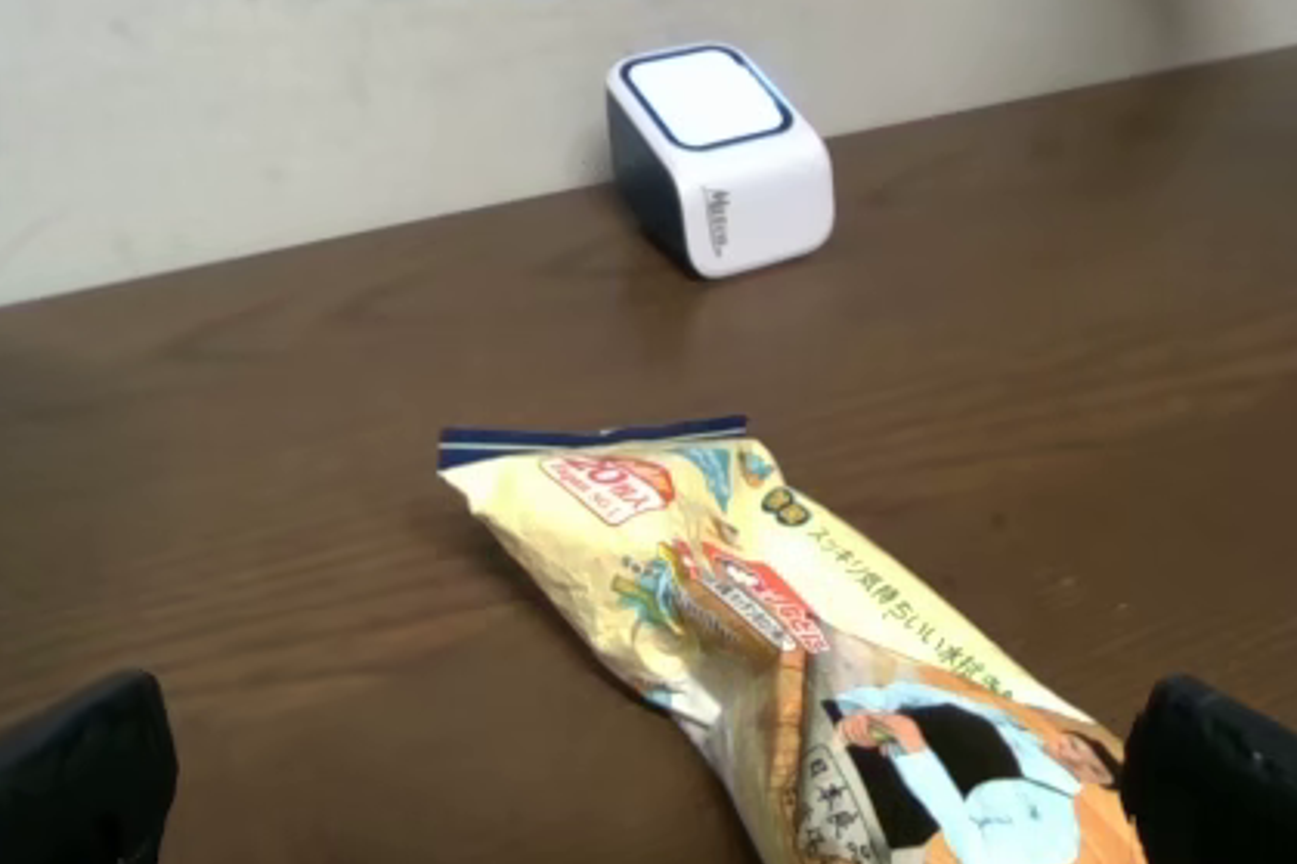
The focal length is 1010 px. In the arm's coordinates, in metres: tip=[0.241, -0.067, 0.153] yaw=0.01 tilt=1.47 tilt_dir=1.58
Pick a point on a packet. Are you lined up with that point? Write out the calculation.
Packet: at (920, 775)
Where the gripper would land if lowered straight down: below the image
Error right in the image: about 0.052 m
Error up in the image: about 0.066 m
Image right, in the arm's axes = (cos(yaw), sin(yaw)) = (cos(0.01), sin(0.01)) = (1.000, 0.010)
Image up, in the arm's axes = (-sin(yaw), cos(yaw)) = (-0.010, 1.000)
Move = error right * image right + error up * image up = 0.052 * (1.000, 0.010) + 0.066 * (-0.010, 1.000) = (0.051, 0.067) m
Goal = tip + move = (0.241, -0.067) + (0.051, 0.067) = (0.292, 0.000) m
Length of the move = sqrt(0.051^2 + 0.067^2) = 0.084 m
Lined up (within 0.02 m)? 0.084 >= 0.02, so no
